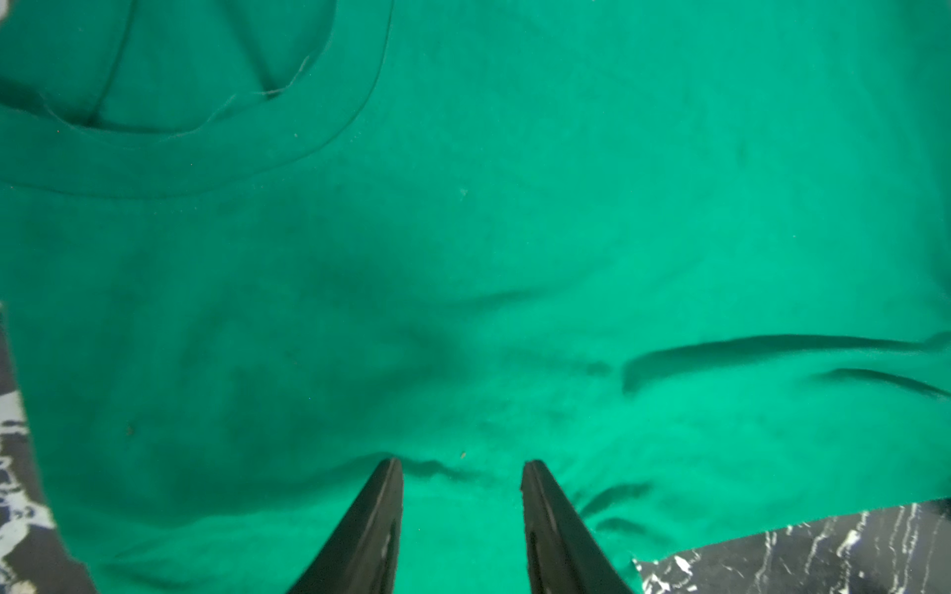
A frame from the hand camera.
How much reach is still needed along the approach axis to get level with the green cloth at (470, 238)?
6.4 centimeters
lateral offset of the green cloth at (470, 238) from the gripper fingers?
0.2 centimeters right
